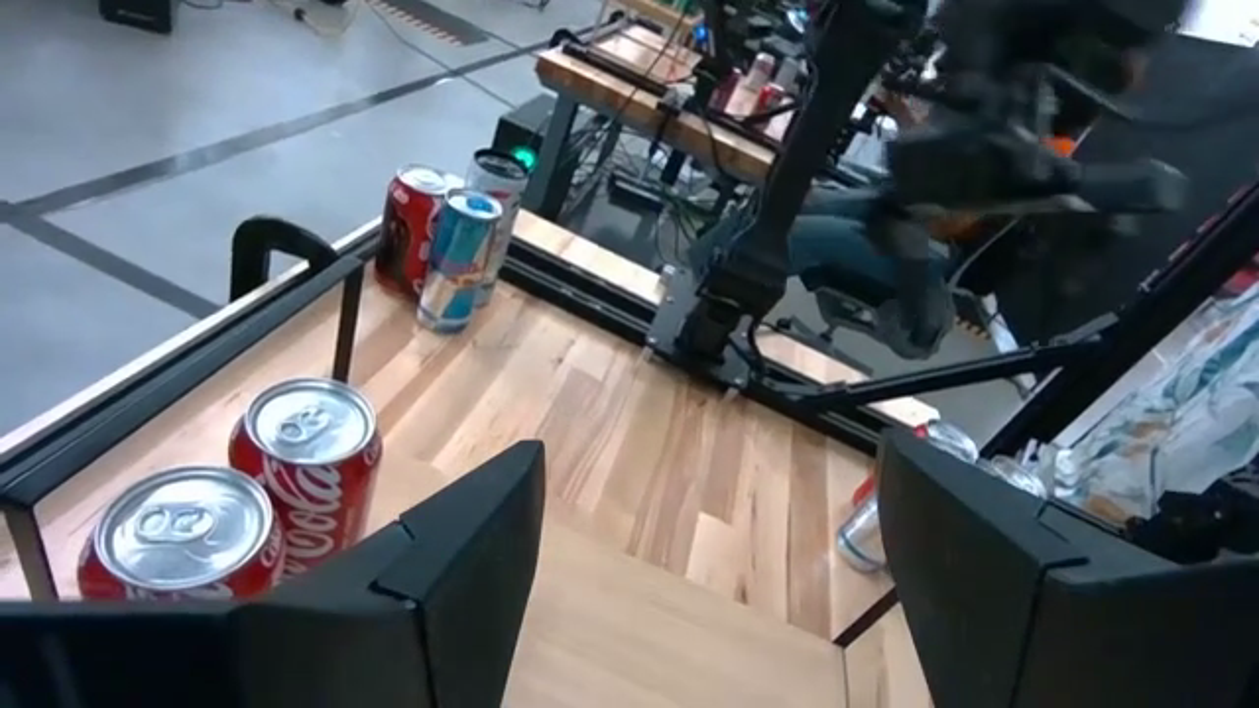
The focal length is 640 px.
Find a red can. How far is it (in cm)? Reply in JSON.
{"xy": [418, 185], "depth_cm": 59.0}
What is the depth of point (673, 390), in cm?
71.5
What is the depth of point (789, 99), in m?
1.921
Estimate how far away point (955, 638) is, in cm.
8.0
